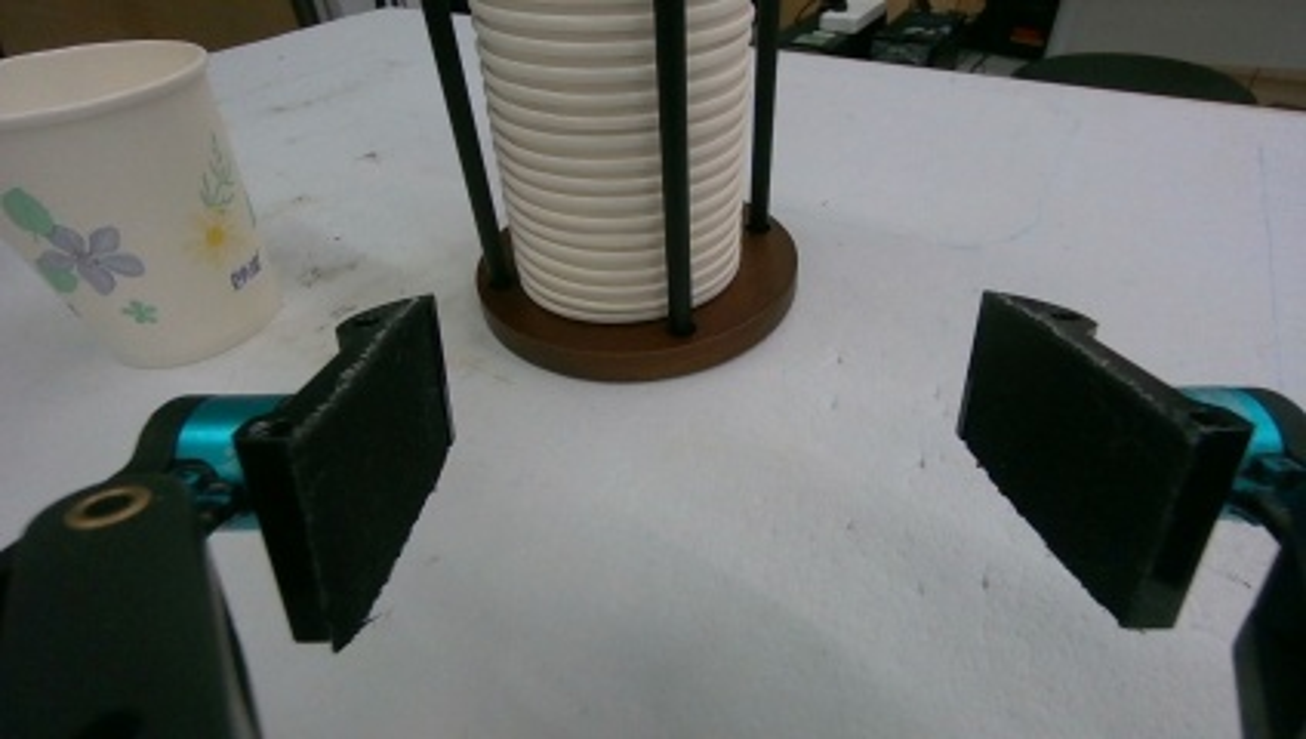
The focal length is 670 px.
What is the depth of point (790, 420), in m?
0.18
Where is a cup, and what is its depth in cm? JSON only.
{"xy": [121, 198], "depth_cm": 17.8}
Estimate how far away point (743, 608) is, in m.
0.14
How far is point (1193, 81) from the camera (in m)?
0.87
